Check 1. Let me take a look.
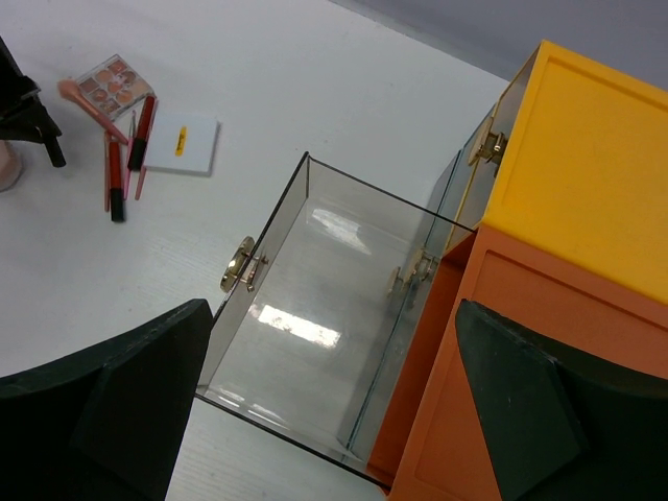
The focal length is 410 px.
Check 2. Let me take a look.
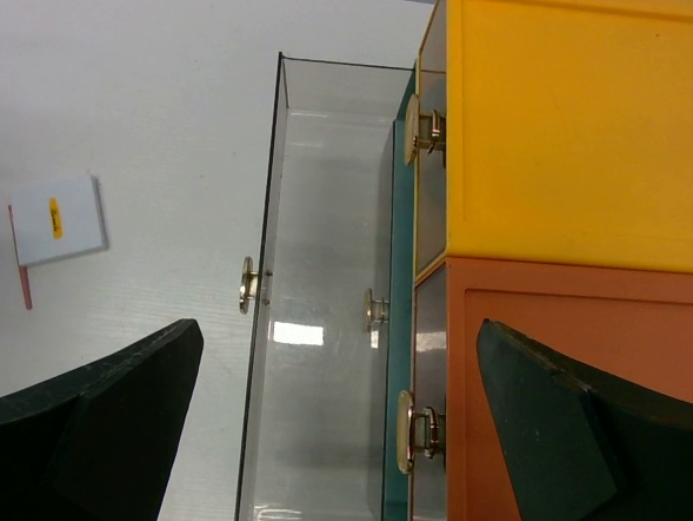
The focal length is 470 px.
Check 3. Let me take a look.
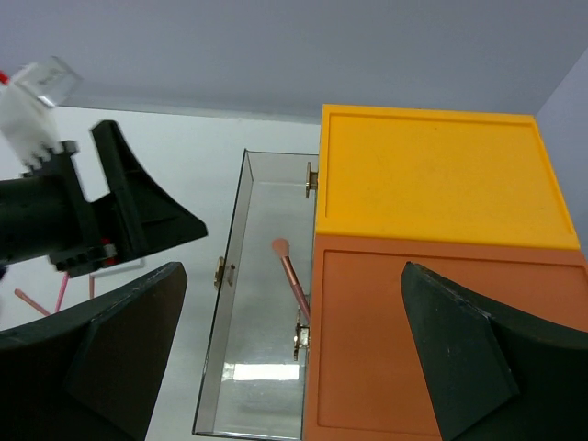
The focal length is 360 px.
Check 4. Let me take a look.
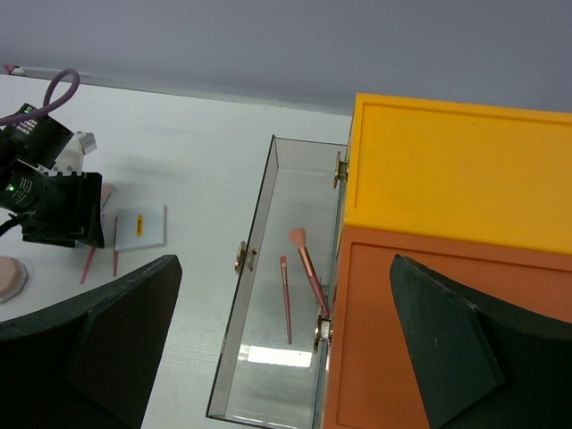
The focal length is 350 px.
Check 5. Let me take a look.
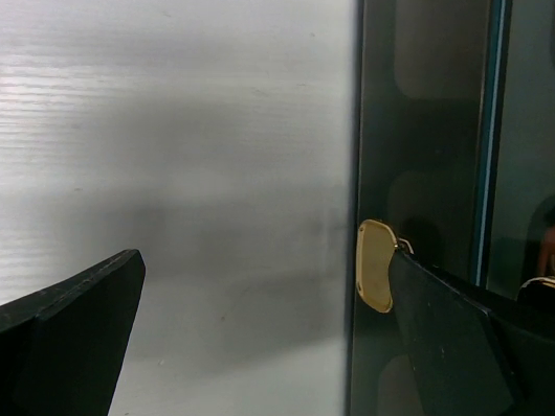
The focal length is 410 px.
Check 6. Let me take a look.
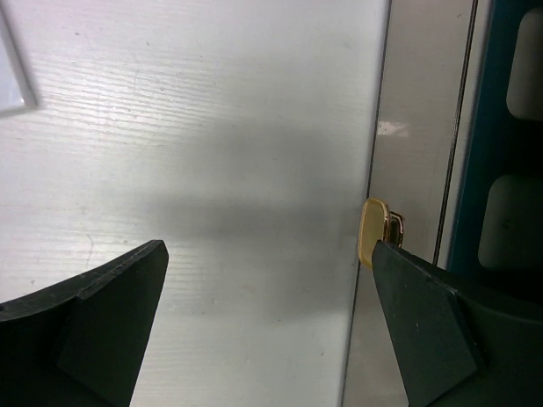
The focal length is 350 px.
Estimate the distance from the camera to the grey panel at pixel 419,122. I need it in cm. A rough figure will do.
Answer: The scene depth at the grey panel at pixel 419,122 is 23 cm.
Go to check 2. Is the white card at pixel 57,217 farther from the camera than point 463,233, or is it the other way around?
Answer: Of the white card at pixel 57,217 and point 463,233, the one with the larger depth is the white card at pixel 57,217.
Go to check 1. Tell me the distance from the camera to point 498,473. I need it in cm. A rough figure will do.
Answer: Judging by eye, point 498,473 is 11 cm from the camera.
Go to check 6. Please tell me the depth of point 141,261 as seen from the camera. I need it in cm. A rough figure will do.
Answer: The range from the camera to point 141,261 is 12 cm.
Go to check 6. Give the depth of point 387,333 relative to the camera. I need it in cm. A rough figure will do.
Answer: Point 387,333 appears at a camera distance of 25 cm.
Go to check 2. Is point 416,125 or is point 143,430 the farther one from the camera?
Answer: Between point 143,430 and point 416,125, the one that lies farther from the camera is point 416,125.
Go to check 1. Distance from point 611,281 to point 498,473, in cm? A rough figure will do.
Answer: The distance from point 498,473 to point 611,281 is 19 cm.
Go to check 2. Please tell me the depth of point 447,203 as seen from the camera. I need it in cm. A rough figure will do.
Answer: Judging by eye, point 447,203 is 22 cm from the camera.
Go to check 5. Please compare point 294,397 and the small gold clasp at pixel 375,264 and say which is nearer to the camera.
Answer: Between the small gold clasp at pixel 375,264 and point 294,397, the nearer to the camera turns out to be the small gold clasp at pixel 375,264.
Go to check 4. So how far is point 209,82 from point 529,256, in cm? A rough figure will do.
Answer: The 3D distance between point 209,82 and point 529,256 comes to 64 cm.
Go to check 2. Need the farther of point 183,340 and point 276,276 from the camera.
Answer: Between point 183,340 and point 276,276, the more distant from the lens is point 276,276.
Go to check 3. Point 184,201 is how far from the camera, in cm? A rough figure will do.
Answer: The picture puts point 184,201 at a depth of 61 cm.
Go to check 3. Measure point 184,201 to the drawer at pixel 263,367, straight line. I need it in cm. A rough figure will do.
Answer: The segment joining point 184,201 and the drawer at pixel 263,367 has a length of 30 cm.
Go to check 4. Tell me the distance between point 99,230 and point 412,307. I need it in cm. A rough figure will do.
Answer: Point 99,230 and point 412,307 are 50 cm apart.
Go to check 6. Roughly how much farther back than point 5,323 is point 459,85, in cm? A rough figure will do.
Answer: The extra depth of point 459,85 over point 5,323 is 17 cm.
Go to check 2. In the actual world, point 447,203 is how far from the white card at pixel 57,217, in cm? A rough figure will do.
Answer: The straight-line distance between point 447,203 and the white card at pixel 57,217 is 37 cm.
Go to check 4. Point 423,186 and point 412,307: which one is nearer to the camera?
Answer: Of point 423,186 and point 412,307, the one in front from the camera's view is point 412,307.
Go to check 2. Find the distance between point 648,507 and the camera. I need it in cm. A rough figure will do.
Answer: From where the picture was taken, point 648,507 is about 7 cm away.
